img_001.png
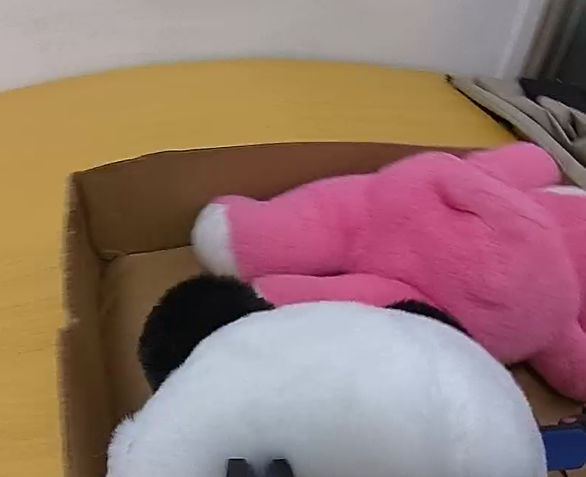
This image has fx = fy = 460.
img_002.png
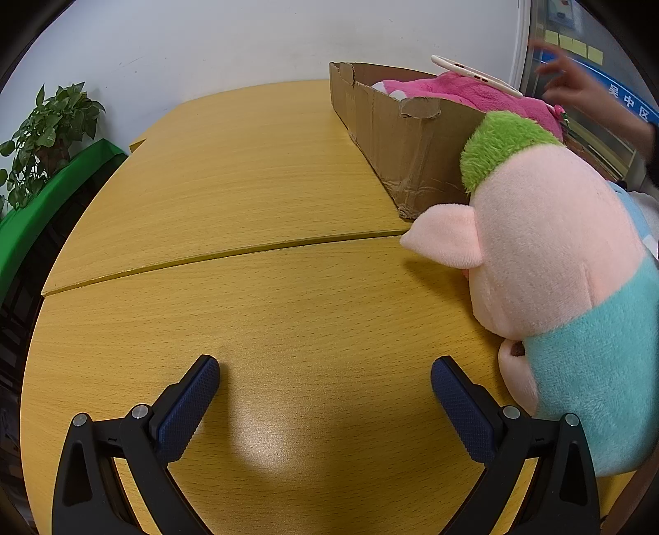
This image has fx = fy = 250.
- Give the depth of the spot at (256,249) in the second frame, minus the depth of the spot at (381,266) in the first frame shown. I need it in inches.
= -3.7
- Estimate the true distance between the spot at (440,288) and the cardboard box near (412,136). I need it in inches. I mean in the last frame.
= 3.9
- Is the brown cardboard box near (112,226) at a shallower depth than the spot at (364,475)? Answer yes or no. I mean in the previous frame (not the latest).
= No.
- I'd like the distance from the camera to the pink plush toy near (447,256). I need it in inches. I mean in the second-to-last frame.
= 9.6
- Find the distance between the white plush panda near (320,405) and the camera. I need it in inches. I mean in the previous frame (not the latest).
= 4.8
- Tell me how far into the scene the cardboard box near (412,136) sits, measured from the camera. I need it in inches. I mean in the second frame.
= 5.4
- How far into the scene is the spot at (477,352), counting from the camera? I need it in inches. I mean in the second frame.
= 4.9
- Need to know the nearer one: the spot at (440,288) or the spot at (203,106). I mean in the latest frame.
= spot at (440,288)
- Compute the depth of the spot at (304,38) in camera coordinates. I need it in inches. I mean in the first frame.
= 29.0
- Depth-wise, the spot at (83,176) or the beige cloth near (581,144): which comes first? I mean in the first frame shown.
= spot at (83,176)
